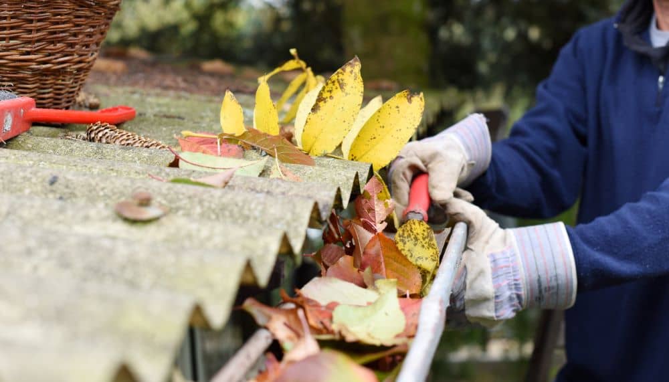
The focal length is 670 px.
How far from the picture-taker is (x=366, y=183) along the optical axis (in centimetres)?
120

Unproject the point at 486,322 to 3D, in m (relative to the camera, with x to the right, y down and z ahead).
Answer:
(0.30, 0.26, 1.31)

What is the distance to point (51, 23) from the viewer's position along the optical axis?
1.31 meters

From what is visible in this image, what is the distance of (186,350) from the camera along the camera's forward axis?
122 inches

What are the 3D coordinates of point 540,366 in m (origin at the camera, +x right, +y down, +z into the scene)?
(0.93, 0.79, 3.01)

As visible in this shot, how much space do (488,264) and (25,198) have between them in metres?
0.82

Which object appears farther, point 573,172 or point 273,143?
point 573,172

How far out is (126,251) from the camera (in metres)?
0.69

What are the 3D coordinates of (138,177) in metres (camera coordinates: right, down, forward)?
(-0.29, -0.02, 1.00)

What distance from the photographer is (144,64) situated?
10.4 ft

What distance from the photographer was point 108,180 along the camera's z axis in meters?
0.93

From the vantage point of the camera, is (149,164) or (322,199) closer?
(322,199)

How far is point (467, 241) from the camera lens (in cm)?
134

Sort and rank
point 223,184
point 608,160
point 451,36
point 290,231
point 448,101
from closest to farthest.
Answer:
point 290,231 < point 223,184 < point 608,160 < point 448,101 < point 451,36

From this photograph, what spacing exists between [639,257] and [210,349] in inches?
116

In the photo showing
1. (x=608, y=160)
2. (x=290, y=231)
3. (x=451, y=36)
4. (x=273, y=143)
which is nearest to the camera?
(x=290, y=231)

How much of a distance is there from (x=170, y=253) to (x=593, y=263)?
3.13 feet

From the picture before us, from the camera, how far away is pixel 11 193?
88 cm

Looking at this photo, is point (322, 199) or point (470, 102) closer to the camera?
point (322, 199)

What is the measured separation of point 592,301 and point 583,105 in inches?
25.2

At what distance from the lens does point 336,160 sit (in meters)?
1.23

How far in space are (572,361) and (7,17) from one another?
1.92m

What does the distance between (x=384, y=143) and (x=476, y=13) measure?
4.41 meters
